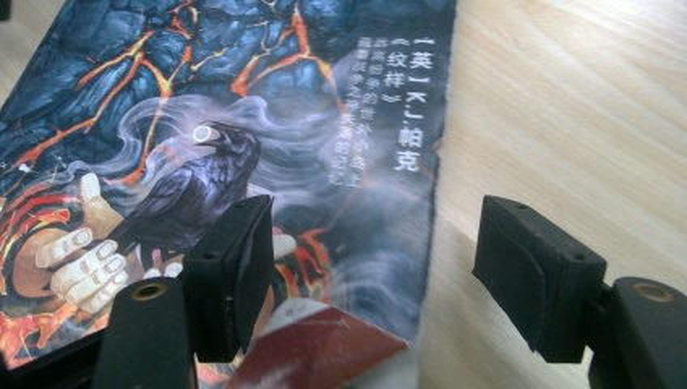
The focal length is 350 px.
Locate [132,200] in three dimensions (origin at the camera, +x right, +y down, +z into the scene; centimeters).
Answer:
(-7.6, 0.2, 12.6)

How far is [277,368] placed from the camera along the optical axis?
0.277ft

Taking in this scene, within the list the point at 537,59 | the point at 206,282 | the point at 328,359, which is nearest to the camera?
the point at 206,282

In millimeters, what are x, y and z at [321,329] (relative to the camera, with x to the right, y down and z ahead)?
(-5, 33, 87)

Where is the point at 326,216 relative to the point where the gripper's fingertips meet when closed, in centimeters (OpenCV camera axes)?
(-1.4, 0.1, 0.3)

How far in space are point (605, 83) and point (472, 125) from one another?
53 mm

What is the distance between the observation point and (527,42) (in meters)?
0.140

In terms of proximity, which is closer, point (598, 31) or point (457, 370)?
point (457, 370)

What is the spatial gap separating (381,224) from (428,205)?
16 mm

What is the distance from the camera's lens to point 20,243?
125 millimetres

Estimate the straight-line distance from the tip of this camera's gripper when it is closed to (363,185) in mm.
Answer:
11

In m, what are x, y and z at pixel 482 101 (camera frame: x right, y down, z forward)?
(0.053, -0.035, 0.133)

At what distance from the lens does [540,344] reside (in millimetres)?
69

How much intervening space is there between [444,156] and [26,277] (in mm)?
152

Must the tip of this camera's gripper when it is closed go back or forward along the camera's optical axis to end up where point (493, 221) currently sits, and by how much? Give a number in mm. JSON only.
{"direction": "back", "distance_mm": 27}

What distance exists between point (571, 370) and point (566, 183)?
58 mm

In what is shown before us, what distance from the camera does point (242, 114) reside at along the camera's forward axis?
0.133 meters

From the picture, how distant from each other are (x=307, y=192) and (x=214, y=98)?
0.056m

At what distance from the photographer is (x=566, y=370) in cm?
9.9

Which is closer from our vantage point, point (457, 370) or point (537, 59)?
point (457, 370)

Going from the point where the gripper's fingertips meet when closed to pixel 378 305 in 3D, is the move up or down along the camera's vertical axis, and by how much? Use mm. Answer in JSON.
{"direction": "down", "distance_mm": 26}

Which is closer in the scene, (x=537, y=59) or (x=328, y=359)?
(x=328, y=359)

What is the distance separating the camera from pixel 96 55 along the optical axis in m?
0.154

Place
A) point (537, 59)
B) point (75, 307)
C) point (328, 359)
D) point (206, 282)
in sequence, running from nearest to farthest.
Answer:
point (206, 282)
point (328, 359)
point (75, 307)
point (537, 59)

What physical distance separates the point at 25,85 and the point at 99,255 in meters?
0.092

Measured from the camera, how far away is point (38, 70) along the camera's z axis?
0.154 meters

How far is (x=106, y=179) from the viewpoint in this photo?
130mm
